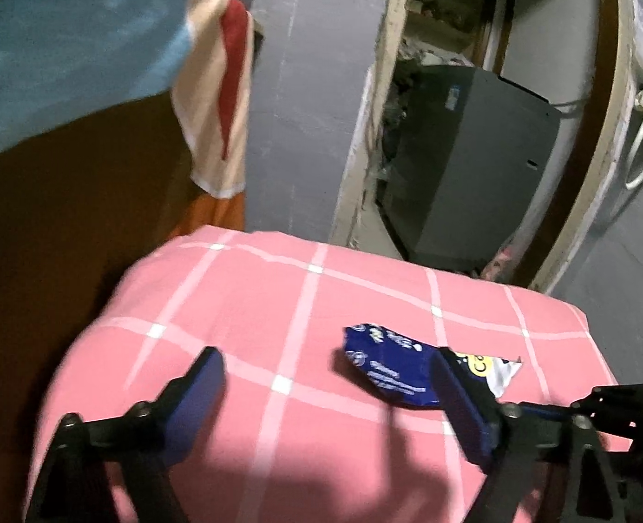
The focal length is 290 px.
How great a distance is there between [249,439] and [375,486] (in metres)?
0.07

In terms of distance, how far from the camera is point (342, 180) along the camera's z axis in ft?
1.89

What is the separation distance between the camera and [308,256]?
235mm

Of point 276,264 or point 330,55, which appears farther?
point 330,55

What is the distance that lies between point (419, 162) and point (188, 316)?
115.1 cm

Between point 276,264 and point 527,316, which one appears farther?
point 527,316

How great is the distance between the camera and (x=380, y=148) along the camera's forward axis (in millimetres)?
1410

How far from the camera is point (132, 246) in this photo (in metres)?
0.20

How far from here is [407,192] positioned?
3.936ft

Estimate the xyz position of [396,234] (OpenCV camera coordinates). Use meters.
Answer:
(0.355, -0.132, 1.326)

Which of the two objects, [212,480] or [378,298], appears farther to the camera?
[378,298]

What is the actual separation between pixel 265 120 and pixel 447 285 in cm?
43.9

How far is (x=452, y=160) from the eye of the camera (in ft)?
2.85

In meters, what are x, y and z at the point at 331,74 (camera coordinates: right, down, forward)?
(0.017, -0.344, 0.443)

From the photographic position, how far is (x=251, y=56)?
31.4cm

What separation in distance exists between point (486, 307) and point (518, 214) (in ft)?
3.41

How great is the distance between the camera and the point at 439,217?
1005 mm

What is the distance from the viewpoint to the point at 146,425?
59mm

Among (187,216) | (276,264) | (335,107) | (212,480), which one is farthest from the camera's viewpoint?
(335,107)

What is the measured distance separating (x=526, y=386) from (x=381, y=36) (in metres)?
0.57

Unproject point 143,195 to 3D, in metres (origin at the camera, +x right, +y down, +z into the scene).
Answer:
(-0.147, -0.056, 0.199)

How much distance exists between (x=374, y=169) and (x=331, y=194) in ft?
3.17

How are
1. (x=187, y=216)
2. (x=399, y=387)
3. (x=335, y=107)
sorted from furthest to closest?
(x=335, y=107), (x=187, y=216), (x=399, y=387)
